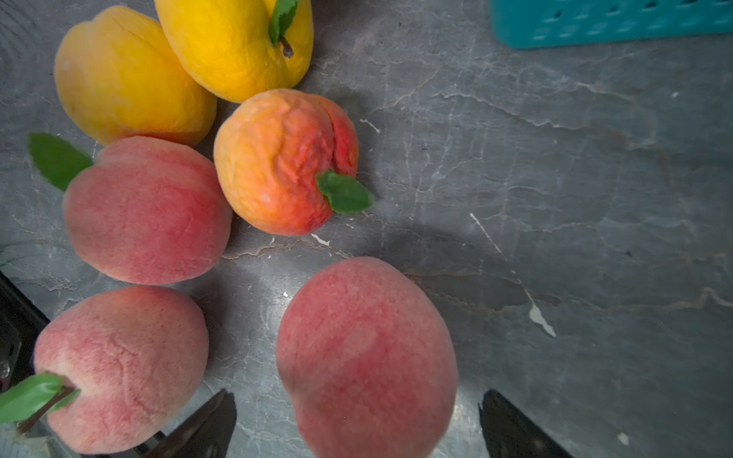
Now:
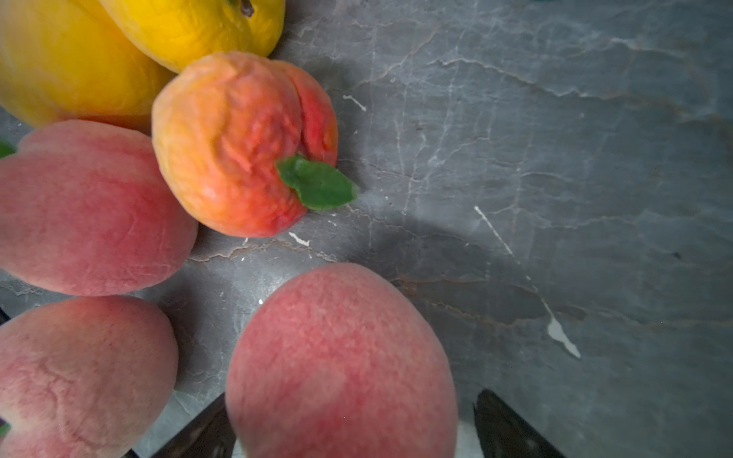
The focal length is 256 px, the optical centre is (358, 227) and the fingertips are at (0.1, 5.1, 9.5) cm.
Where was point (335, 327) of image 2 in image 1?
[366, 299]
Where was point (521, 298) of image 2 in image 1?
[508, 289]
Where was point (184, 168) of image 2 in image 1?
[246, 179]
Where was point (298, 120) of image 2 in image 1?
[331, 142]
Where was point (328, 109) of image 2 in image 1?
[352, 133]
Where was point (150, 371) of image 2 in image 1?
[191, 352]
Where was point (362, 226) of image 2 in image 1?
[375, 229]
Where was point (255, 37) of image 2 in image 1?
[289, 71]
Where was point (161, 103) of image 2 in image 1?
[230, 129]
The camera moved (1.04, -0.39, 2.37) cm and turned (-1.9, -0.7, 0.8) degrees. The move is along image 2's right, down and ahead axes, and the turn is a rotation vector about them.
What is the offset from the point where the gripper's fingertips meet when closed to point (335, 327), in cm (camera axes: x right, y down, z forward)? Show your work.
Match in image 1: (366, 299)
Lens distortion: small
With the camera's turn undone = (366, 299) rotated by (1.9, 0.7, -0.8) degrees = (370, 290)
Parallax in y = 290 - 327 = -37 px
Pixels from centre = 290 - 227 = 63 px
Depth = (focal length × move down - pixels from centre × move ahead) / parallax = (256 × (-0.39) - 63 × 2.37) / (-37) = (-99.84 - 149.31) / (-37) = -249.15 / (-37) = 6.7 cm
Right of the camera ≈ -0.6 cm
Down from the camera ≈ 2.4 cm
Offset = (right, down, depth) - fingertips = (-0.6, 2.4, 6.7) - (0.1, 5.1, 9.5) = (-0.7, -2.7, -2.8) cm
Between the fingers? no
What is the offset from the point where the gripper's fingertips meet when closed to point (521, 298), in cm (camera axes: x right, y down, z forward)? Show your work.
Match in image 1: (508, 289)
Lens distortion: small
With the camera's turn undone = (508, 289) rotated by (1.9, 0.7, -0.8) degrees = (512, 278)
Parallax in y = 278 - 298 = -20 px
Pixels from centre = 278 - 227 = 51 px
Depth = (focal length × move down - pixels from centre × move ahead) / parallax = (256 × (-0.39) - 51 × 2.37) / (-20) = (-99.84 - 120.87) / (-20) = -220.71 / (-20) = 11.0 cm
Right of the camera ≈ 7.0 cm
Down from the camera ≈ 2.9 cm
Offset = (right, down, depth) - fingertips = (7.0, 2.9, 11.0) - (0.1, 5.1, 9.5) = (6.9, -2.2, 1.5) cm
Between the fingers? no
